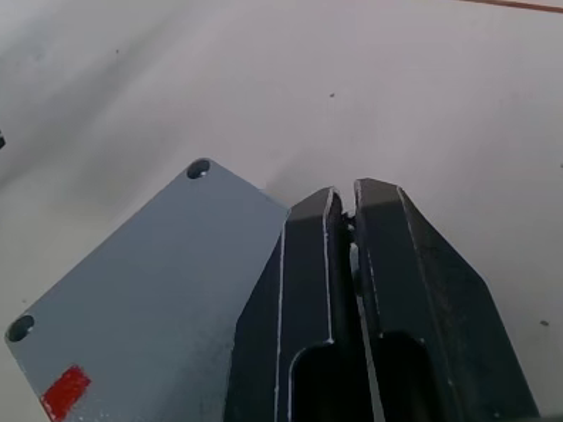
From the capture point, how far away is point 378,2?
0.889 feet

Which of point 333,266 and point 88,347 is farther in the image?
point 88,347

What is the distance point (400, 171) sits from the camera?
19.6 cm

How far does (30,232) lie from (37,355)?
0.112 meters

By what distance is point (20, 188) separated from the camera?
248 mm

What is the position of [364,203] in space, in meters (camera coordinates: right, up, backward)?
(0.013, 0.001, -0.086)

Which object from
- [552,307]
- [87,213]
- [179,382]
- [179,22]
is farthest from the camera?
[179,22]

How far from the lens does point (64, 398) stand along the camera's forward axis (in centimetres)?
12.3

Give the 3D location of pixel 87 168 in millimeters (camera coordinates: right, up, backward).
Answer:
(-84, 19, -246)

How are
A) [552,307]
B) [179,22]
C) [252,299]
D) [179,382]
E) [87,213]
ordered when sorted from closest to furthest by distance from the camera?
1. [252,299]
2. [179,382]
3. [552,307]
4. [87,213]
5. [179,22]

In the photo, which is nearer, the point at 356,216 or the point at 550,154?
the point at 356,216

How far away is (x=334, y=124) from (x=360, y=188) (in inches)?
5.07

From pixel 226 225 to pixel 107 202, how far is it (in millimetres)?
105

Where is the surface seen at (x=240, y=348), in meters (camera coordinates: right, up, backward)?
(-0.005, -0.017, -0.070)

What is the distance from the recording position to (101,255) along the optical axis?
14.6cm

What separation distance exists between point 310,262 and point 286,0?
9.91 inches

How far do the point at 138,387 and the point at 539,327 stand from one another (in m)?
0.102

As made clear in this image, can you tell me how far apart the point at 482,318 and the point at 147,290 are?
0.290ft

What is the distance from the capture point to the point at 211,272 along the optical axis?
133 mm

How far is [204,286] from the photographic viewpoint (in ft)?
0.430

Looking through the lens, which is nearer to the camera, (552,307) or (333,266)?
(333,266)

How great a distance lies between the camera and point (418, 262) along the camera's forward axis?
71 millimetres

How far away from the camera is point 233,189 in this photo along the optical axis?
0.488ft
